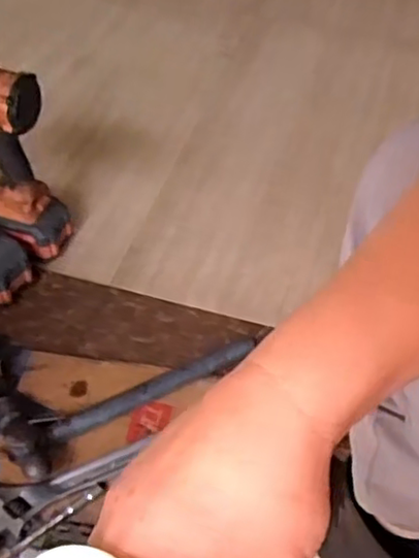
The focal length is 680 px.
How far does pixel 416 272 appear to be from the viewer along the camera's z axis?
24.9cm

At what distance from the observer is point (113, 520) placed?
0.244 metres

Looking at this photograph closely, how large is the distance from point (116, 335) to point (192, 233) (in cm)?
22.0

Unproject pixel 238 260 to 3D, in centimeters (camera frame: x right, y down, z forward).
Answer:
(4.4, -2.7, 103.4)

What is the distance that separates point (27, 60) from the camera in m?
1.606

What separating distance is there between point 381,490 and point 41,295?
60.1cm

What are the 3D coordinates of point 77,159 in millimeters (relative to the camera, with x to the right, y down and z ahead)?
(-225, -203, 1173)

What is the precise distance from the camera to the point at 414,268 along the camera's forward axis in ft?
0.819

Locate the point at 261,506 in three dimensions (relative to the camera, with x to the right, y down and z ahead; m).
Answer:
(0.018, 0.077, 0.224)

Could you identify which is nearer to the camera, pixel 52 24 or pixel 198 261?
pixel 198 261

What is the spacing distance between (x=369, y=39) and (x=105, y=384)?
971 millimetres

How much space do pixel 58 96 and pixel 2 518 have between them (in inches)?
46.09

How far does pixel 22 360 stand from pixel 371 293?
2.335 ft

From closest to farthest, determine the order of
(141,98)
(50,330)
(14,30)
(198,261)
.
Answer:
(50,330) < (198,261) < (141,98) < (14,30)

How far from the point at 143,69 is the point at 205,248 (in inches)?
20.01

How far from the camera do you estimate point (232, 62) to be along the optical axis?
4.665 feet

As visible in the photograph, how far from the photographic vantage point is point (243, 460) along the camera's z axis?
0.226 meters

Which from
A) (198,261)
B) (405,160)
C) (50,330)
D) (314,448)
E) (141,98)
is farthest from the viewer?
(141,98)

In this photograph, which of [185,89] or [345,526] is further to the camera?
[185,89]

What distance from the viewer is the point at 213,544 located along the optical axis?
225 mm

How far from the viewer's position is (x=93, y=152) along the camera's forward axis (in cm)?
118.2

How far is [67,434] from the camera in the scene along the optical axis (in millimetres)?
771

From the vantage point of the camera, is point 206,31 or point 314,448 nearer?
point 314,448
